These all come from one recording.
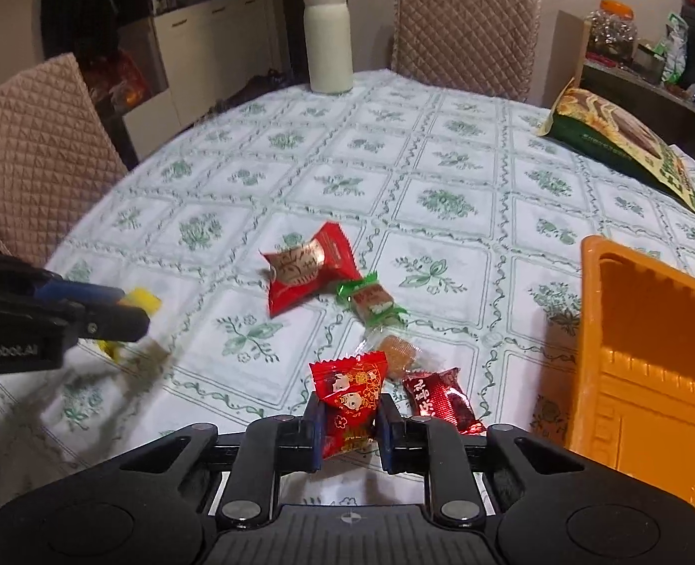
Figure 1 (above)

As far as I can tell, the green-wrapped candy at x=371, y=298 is 0.229 m from the camera.
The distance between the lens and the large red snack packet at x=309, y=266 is 0.233 m.
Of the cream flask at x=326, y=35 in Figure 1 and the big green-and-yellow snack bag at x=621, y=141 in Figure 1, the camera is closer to the big green-and-yellow snack bag.
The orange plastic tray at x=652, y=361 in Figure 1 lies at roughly 0.190 m from the camera.
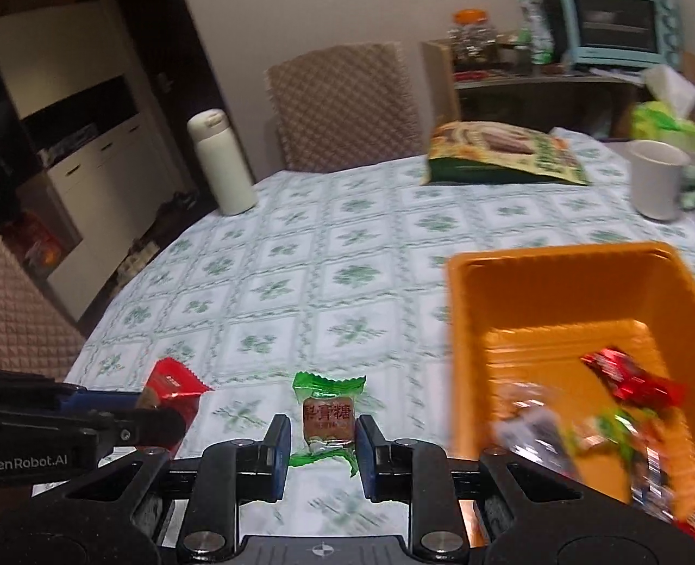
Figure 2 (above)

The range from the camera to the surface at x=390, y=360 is 0.335 m.
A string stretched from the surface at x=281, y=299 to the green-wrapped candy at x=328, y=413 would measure 0.318 m.
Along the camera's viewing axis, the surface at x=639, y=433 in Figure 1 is 0.163 m out.
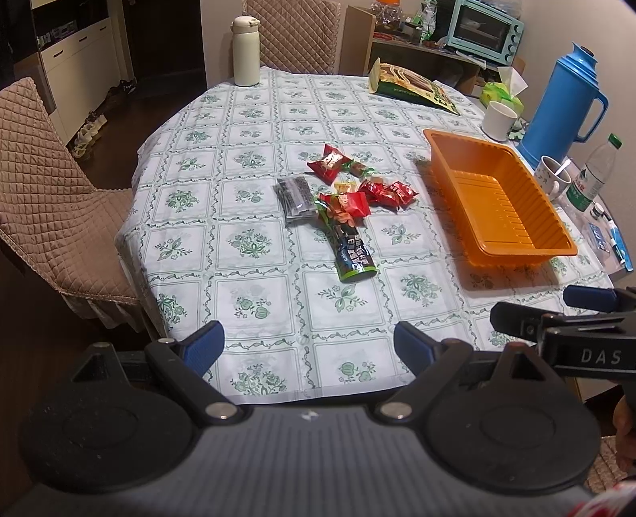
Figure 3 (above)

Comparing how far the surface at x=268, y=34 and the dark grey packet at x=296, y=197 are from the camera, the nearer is the dark grey packet at x=296, y=197.
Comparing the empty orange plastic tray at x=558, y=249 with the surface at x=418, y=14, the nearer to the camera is the empty orange plastic tray at x=558, y=249.
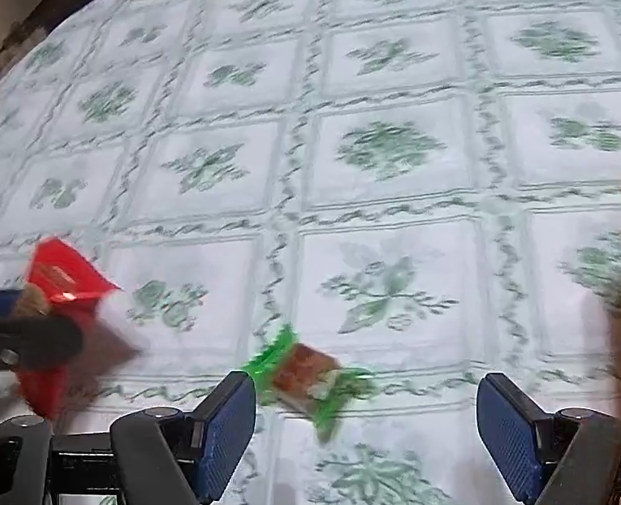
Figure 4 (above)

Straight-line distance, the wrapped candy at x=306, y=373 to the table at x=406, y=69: 0.201 m.
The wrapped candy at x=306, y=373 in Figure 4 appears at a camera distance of 0.215 m.
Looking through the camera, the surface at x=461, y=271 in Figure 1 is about 0.259 m away.
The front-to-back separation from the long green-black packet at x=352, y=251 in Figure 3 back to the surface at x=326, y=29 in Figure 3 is 0.677 m.
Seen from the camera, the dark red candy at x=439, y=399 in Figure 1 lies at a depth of 0.181 m.
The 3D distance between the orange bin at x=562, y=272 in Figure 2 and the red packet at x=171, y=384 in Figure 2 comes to 0.293 m.
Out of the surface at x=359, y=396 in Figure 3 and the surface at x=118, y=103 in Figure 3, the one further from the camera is the surface at x=118, y=103 in Figure 3.
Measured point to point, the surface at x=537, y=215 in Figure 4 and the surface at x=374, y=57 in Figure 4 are 0.158 m apart.
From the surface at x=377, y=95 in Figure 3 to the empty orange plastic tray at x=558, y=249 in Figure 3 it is 0.562 m.
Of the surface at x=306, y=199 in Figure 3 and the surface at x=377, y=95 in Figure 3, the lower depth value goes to the surface at x=306, y=199 in Figure 3.
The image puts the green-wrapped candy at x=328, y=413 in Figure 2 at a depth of 0.132 m.
